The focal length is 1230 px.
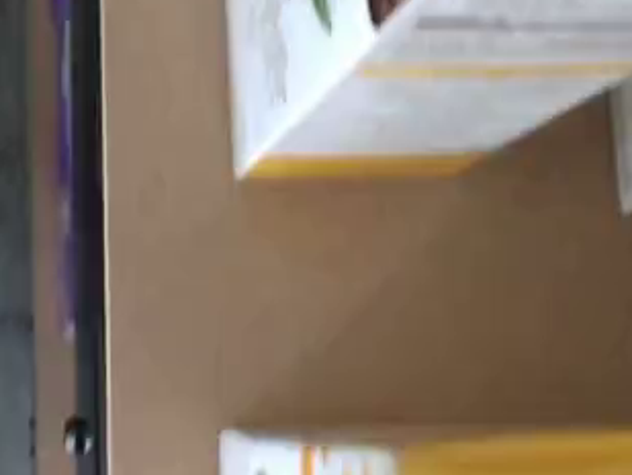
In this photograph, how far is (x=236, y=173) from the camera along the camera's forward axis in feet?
0.910

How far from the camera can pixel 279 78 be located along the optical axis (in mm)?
228

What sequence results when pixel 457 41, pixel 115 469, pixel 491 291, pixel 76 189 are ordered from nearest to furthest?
pixel 457 41 < pixel 115 469 < pixel 491 291 < pixel 76 189

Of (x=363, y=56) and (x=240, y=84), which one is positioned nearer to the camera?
(x=363, y=56)

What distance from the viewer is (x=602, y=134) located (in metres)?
0.302

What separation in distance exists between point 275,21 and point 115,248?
0.070m

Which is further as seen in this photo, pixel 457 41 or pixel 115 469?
pixel 115 469

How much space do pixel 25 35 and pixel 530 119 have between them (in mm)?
828

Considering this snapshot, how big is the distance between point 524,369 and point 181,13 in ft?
0.374

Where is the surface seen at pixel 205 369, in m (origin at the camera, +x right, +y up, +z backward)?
(-0.024, -0.029, -0.271)

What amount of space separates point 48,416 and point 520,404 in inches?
25.91

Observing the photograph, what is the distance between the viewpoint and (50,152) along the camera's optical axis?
0.912 meters

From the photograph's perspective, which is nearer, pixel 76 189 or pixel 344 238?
pixel 344 238

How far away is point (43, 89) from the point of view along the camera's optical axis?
3.037 ft

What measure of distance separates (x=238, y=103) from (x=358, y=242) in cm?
4.3

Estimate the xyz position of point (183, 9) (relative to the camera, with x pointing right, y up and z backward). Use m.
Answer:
(-0.031, 0.053, -0.281)

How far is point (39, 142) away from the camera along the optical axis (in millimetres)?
923

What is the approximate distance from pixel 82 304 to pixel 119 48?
73 mm

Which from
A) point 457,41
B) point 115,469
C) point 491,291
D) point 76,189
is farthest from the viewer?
point 76,189

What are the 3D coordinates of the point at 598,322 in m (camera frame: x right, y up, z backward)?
(0.066, -0.020, -0.294)

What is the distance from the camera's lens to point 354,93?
0.665 ft

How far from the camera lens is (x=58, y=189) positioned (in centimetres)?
78.2

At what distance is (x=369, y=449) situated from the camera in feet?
0.501
